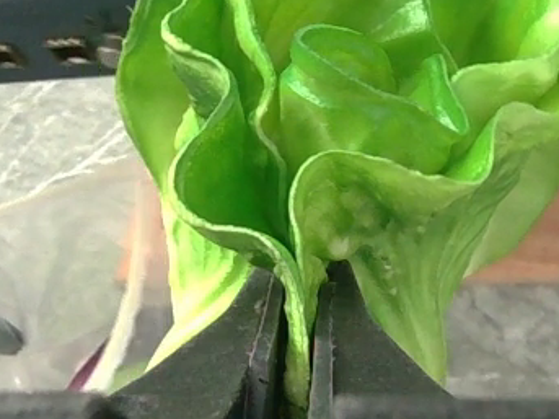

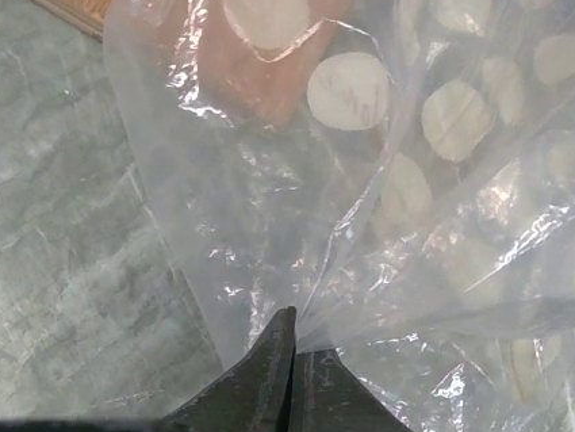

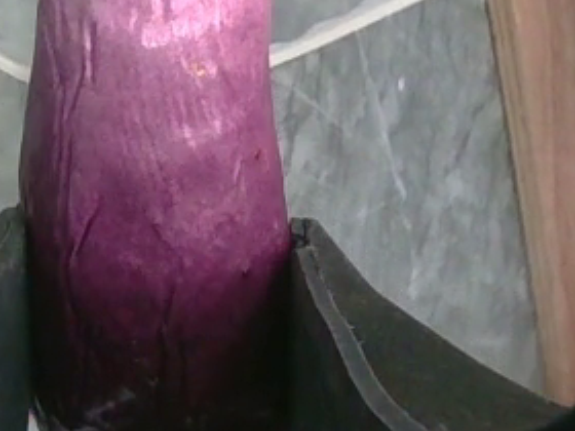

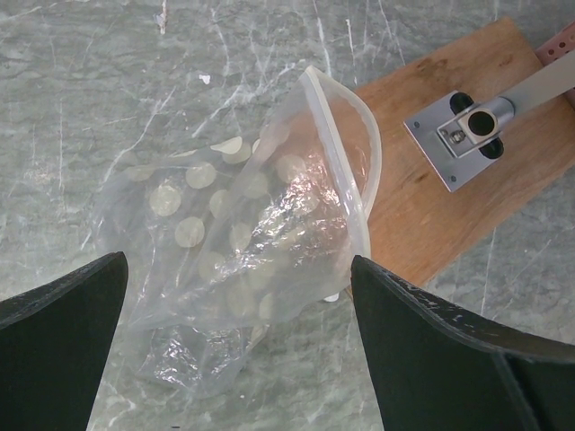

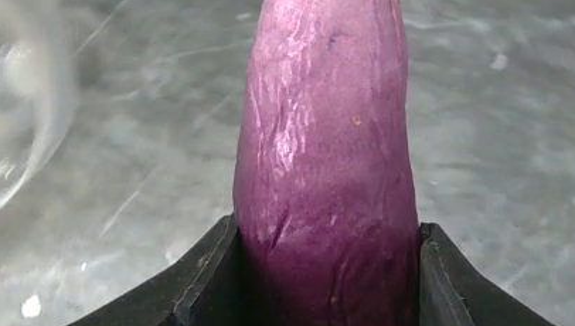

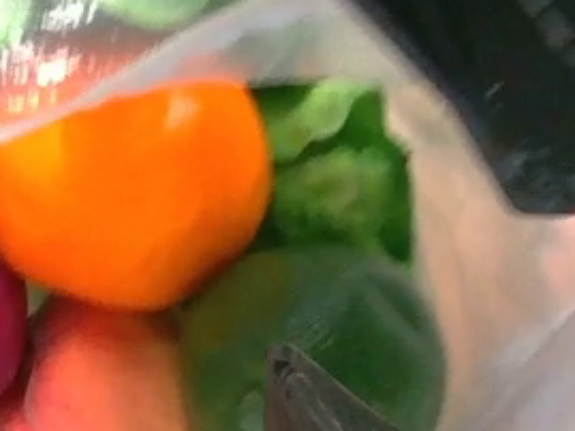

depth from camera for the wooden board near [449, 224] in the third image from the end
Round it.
Approximately 45 cm.
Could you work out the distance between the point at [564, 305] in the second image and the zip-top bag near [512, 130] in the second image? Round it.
I get 7 cm.
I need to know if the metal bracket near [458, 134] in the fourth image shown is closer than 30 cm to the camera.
No.
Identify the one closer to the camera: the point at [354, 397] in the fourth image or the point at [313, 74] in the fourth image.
The point at [313, 74] in the fourth image is nearer.
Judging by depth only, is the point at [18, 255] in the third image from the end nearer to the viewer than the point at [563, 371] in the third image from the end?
No.
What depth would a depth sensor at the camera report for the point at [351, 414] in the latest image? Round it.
Roughly 11 cm from the viewpoint.
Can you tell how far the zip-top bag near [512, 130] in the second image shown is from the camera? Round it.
Roughly 20 cm from the viewpoint.
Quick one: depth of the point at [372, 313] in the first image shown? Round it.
About 12 cm.
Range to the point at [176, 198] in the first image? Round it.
The point at [176, 198] in the first image sits about 11 cm away.
